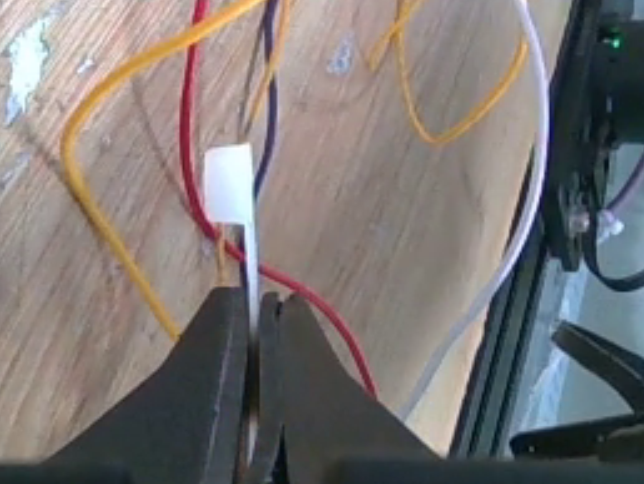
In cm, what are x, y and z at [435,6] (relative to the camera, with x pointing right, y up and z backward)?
(3.6, 7.5, -31.2)

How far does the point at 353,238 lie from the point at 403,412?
72 mm

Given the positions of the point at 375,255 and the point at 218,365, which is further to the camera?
the point at 375,255

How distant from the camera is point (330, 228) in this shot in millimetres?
253

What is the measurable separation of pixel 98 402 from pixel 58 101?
0.176 ft

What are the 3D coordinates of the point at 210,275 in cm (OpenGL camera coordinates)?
(-2.3, -0.7, -20.2)

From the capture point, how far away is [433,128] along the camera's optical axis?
0.32 metres

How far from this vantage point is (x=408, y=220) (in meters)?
0.30

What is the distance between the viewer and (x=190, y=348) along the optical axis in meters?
0.11

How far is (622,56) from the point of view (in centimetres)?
48.8

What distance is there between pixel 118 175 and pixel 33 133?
0.02 meters

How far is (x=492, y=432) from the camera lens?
40.9cm

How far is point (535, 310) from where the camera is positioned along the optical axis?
17.81 inches

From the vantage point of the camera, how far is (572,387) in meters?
0.53

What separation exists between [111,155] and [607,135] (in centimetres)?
38.1

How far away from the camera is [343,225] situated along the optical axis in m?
0.26

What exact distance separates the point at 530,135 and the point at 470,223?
0.09m

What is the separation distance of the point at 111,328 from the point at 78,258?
0.63 inches

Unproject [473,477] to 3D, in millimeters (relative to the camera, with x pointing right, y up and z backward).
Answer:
(5, -8, -35)
